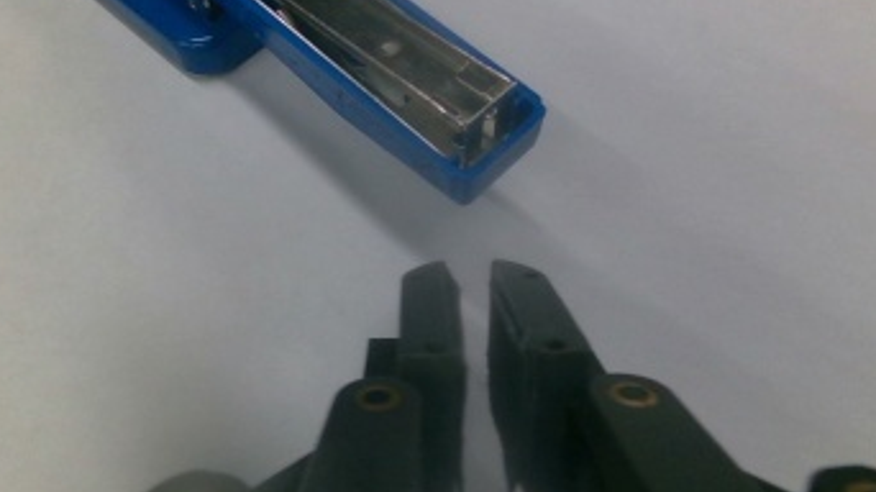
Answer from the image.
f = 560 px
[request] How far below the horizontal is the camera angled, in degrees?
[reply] 67°.
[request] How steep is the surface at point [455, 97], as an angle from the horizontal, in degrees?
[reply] 5°.
